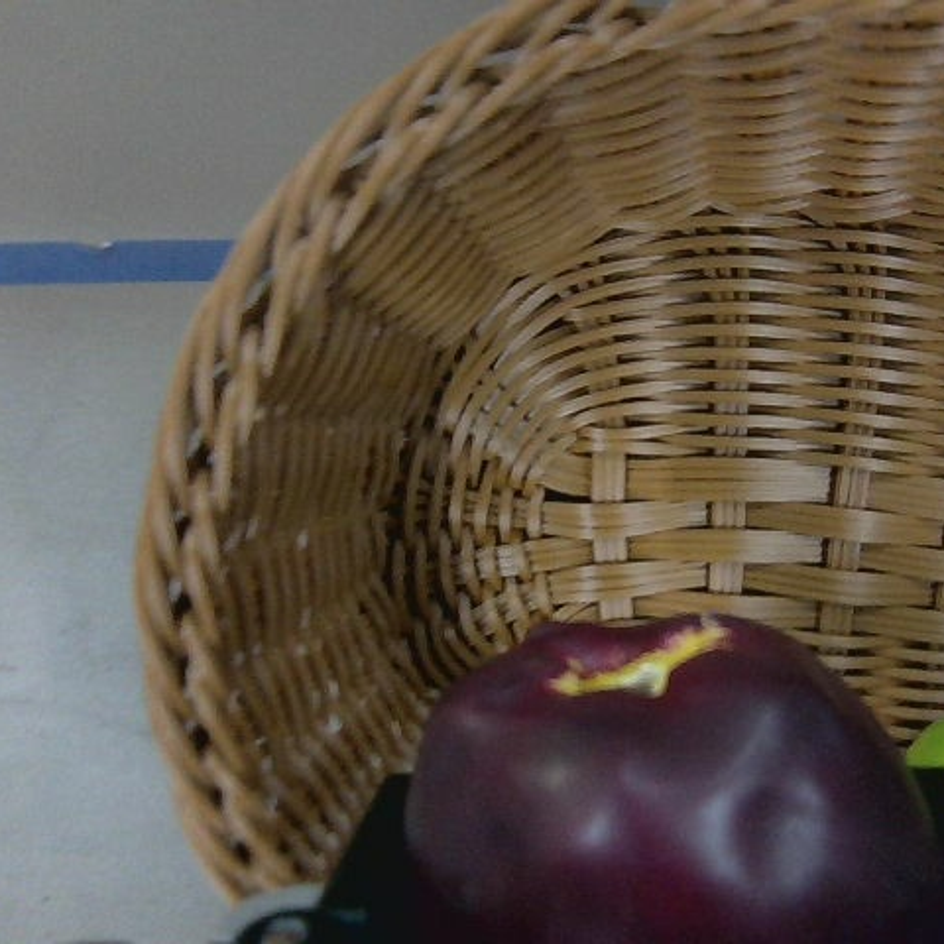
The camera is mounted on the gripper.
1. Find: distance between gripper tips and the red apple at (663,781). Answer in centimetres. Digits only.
4.4
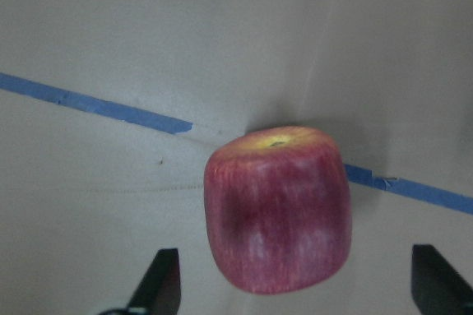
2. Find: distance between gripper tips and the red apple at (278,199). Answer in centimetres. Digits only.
2.5
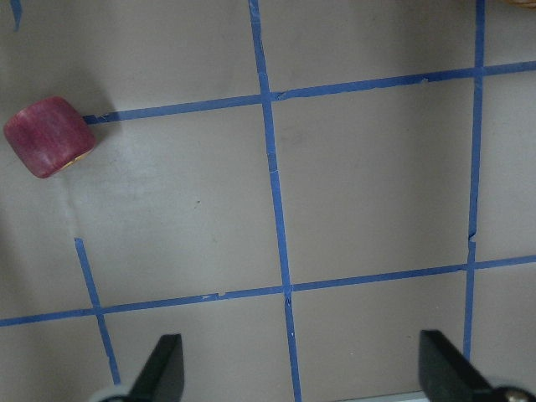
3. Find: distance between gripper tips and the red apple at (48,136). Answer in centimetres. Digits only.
34.2
